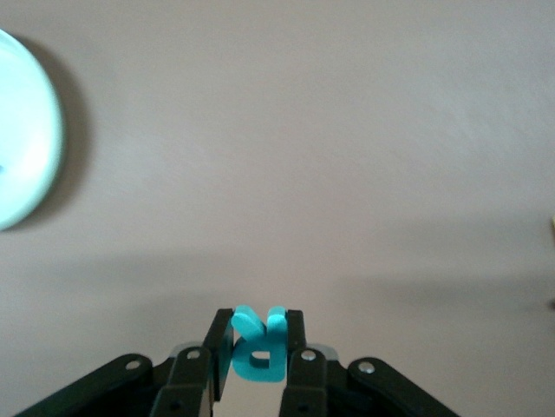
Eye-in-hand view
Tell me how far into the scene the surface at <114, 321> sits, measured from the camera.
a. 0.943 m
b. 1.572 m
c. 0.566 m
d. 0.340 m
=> d
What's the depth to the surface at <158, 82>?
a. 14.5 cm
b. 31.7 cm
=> b
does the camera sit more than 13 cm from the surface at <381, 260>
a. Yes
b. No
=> a
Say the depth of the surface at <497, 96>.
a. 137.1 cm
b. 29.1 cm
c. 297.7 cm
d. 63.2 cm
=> b
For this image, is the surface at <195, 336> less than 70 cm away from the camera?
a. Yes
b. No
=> a
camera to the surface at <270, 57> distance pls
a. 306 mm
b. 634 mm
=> a
